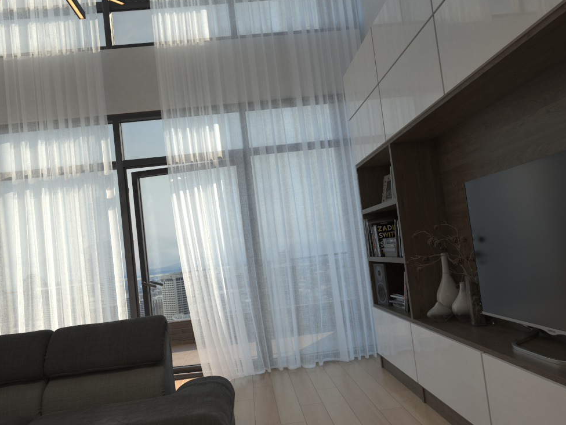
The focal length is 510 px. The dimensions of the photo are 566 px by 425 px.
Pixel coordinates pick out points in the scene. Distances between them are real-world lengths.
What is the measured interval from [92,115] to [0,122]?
87 centimetres

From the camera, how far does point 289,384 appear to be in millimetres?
4075

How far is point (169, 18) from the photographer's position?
4.68m

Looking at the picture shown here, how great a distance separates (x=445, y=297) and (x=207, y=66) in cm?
302

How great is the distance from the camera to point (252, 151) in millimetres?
4628

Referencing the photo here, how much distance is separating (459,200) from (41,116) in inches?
141

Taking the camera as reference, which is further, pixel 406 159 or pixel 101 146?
pixel 101 146

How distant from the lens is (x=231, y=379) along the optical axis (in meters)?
4.13

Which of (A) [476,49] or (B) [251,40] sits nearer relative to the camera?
(A) [476,49]

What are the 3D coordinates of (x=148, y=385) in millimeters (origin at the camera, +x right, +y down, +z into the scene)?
(-721, 927, 2769)

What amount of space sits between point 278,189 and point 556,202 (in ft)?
9.54

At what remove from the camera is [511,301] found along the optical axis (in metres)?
2.38

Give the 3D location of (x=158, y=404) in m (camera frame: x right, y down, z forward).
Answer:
(-0.59, 0.91, 2.45)

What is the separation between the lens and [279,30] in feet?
16.2

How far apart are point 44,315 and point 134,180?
146 centimetres

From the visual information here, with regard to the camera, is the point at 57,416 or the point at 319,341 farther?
the point at 319,341

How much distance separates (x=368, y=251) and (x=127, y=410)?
2.40 meters

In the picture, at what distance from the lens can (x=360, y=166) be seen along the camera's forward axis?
4.26 metres

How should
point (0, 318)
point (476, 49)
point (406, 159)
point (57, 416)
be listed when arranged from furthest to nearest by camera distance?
point (0, 318) > point (406, 159) > point (57, 416) > point (476, 49)

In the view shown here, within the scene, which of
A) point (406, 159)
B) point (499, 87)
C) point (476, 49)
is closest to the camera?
point (476, 49)

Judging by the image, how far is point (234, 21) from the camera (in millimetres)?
4712

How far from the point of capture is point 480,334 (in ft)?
8.47

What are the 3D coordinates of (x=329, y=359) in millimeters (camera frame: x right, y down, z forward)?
(419, 1334, 4666)
